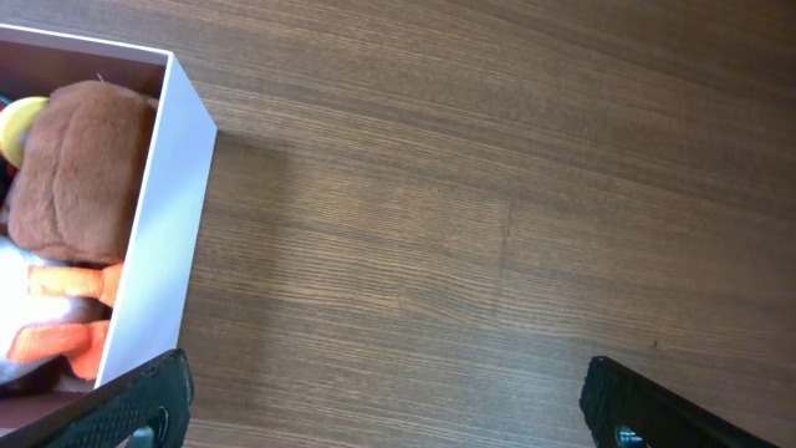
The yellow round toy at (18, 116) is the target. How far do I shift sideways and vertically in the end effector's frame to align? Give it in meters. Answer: left: 0.225 meters and up: 0.030 meters
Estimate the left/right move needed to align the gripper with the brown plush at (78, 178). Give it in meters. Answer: left: 0.159 meters
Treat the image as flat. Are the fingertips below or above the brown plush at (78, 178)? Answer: below
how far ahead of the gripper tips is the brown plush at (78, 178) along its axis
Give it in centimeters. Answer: 11.8 centimeters
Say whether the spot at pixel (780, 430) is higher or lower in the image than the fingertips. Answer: lower
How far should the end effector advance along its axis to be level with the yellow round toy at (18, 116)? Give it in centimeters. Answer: 16.9 centimeters
